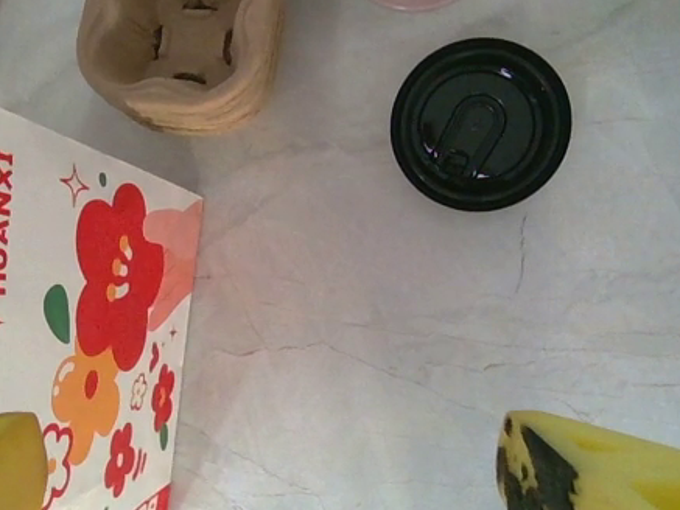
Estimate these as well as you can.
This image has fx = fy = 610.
Query: To slide the brown cup carrier away from the black lid, which way do I push it, left or right, from the camera's view?
Result: left
Query: To push the brown cup carrier toward the black lid, which side of the brown cup carrier does my hand go on, left or right, from the camera's view?
Result: left
